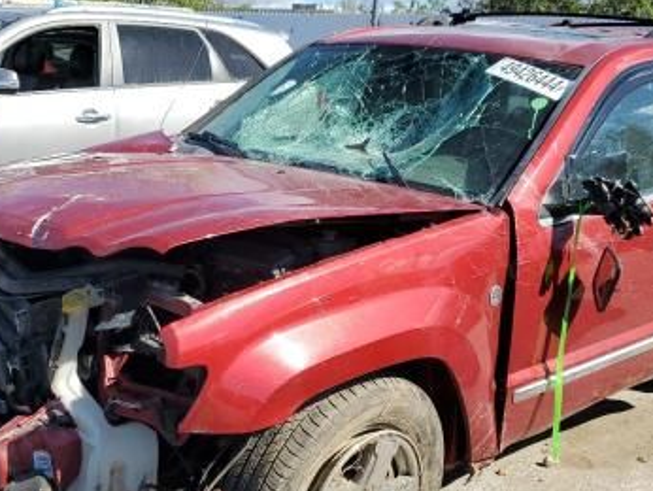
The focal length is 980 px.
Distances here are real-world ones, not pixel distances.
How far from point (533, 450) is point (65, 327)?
92.9 inches

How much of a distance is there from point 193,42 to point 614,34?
4144 mm

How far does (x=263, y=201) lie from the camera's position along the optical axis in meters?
2.94

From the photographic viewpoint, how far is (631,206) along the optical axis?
11.1 feet

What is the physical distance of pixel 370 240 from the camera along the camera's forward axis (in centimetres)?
304

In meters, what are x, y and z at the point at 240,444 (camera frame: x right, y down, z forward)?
(-0.23, 0.54, 2.61)

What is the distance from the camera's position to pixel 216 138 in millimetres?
4188

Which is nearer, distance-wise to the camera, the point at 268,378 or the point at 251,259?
the point at 268,378

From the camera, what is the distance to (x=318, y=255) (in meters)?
2.97

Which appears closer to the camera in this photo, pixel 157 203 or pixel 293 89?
pixel 157 203

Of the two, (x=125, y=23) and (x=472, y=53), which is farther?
(x=125, y=23)

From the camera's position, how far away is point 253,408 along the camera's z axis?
2.46 meters

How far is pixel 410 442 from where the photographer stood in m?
2.97

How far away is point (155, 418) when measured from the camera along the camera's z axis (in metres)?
2.51

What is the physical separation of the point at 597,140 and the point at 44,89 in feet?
14.9

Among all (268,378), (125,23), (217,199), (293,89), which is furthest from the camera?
(125,23)

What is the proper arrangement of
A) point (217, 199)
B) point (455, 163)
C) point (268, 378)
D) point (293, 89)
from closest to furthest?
point (268, 378) → point (217, 199) → point (455, 163) → point (293, 89)

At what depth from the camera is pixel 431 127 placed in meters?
3.65

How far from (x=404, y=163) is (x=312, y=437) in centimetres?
126

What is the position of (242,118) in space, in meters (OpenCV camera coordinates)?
(-0.36, -0.55, 4.30)

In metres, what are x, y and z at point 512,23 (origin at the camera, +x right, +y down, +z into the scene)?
(0.86, -1.03, 4.61)

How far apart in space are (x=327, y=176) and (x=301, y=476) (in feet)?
3.97

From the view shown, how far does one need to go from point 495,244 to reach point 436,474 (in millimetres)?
763
